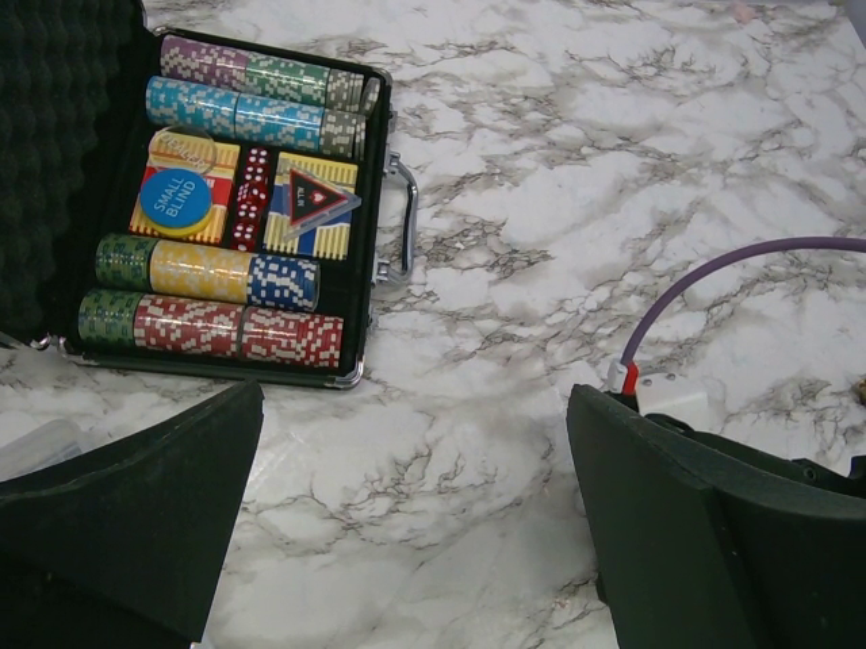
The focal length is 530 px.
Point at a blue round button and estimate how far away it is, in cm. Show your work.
Pixel: (176, 195)
Edges: (140, 201), (210, 201)
Apparent size = 210 - 140 = 70 px
Physical size ~ 5.0 cm
Depth = focal length * physical size / apparent size = 530 * 5.0 / 70 = 37.9 cm
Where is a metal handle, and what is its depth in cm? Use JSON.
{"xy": [389, 276], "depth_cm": 43.3}
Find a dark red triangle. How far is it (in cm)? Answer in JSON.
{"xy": [311, 196], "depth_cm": 42.6}
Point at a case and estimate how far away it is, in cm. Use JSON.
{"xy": [79, 61], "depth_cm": 36.5}
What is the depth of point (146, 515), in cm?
9.0
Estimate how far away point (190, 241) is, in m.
0.404
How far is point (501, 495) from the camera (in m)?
0.421
